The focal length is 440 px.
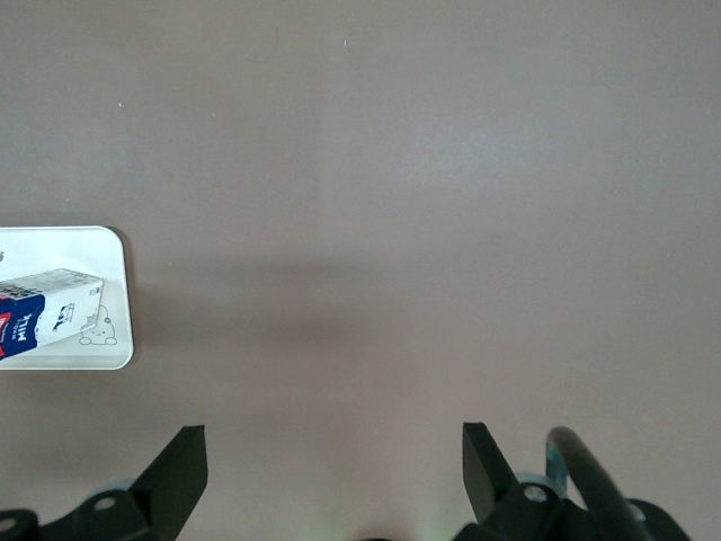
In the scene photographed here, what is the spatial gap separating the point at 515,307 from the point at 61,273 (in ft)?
2.16

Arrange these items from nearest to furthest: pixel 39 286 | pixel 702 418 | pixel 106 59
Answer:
pixel 39 286, pixel 106 59, pixel 702 418

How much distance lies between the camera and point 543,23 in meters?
0.56

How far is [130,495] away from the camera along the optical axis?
10.6 centimetres

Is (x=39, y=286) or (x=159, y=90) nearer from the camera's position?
(x=39, y=286)

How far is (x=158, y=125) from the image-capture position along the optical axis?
1.998ft

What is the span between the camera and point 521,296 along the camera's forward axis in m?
0.62

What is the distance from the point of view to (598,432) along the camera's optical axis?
2.132 feet

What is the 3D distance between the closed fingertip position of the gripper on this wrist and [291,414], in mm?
538

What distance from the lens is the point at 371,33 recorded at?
0.58m

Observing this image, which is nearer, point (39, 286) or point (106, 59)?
point (39, 286)

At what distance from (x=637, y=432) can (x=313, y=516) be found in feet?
1.69

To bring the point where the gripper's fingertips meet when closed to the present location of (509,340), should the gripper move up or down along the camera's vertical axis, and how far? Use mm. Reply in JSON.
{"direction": "down", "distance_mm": 40}

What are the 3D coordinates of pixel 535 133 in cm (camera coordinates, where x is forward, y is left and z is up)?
(58.7, -23.3, 18.8)

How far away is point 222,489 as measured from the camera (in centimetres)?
69.5

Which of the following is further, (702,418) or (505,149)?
(702,418)

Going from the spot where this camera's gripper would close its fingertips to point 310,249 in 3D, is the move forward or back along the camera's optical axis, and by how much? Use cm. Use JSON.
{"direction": "forward", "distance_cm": 46.3}

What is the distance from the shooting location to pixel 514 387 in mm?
644

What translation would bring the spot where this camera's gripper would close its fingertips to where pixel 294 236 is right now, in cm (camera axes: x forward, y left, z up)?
(46.1, 8.7, 11.2)

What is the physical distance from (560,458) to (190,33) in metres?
0.66

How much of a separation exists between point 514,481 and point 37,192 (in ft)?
2.46

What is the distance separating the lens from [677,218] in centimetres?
59.5

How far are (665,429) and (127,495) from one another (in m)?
0.76

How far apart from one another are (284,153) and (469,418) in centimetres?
47.3

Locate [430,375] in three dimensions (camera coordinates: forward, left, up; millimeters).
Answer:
(648, -101, -154)

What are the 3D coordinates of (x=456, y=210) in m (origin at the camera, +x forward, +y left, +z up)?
(0.608, -0.130, 0.087)

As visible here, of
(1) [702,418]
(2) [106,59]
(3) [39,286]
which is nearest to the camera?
(3) [39,286]
